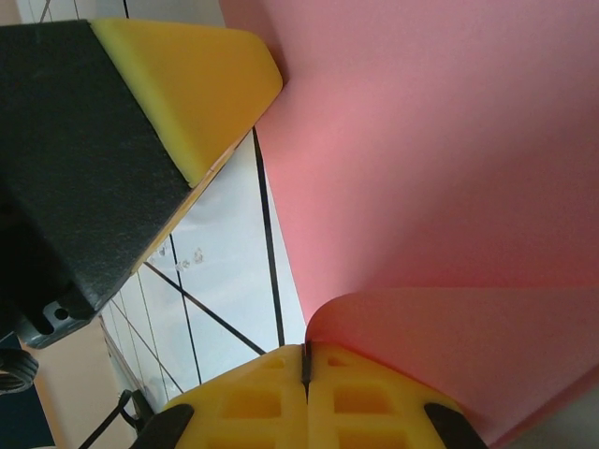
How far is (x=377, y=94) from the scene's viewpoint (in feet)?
0.246

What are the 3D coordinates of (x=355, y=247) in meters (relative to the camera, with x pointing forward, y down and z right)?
(0.092, 0.005, 0.014)

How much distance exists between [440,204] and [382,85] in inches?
1.03

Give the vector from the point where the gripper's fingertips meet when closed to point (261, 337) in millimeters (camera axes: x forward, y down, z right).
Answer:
(52, 8, -17)

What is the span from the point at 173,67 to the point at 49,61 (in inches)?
0.84

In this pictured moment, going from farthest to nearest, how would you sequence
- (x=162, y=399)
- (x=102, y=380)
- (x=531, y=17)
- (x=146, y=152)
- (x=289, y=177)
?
(x=102, y=380), (x=162, y=399), (x=289, y=177), (x=146, y=152), (x=531, y=17)

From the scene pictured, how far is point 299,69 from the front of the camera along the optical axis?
91 mm

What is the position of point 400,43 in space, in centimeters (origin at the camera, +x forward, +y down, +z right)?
(6.8, -3.4, 1.9)

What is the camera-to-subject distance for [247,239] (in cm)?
13.4

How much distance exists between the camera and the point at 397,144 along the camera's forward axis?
74 mm

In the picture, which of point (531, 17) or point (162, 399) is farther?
point (162, 399)

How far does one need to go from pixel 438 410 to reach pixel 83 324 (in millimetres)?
77

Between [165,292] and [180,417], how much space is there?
196mm

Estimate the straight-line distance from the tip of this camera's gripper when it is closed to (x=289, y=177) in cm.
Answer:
5.1

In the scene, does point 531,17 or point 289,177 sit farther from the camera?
point 289,177

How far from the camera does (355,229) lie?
0.295 feet

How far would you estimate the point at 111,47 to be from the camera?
6.8cm

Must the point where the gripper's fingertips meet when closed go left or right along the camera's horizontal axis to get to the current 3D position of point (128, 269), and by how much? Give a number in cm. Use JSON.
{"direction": "left", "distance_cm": 3.9}

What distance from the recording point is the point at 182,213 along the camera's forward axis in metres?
0.096

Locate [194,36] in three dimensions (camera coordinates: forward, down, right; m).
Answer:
(0.077, -0.040, -0.022)

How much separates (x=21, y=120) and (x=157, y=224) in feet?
0.099

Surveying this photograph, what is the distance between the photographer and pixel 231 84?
0.082m

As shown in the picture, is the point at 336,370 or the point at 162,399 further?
the point at 162,399

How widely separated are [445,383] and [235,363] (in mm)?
128

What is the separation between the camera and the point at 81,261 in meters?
0.075

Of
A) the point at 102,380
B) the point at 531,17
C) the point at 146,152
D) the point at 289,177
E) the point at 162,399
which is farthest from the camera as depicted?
the point at 102,380

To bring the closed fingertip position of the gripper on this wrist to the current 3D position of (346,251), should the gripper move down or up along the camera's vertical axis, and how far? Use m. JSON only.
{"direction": "up", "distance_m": 0.029}
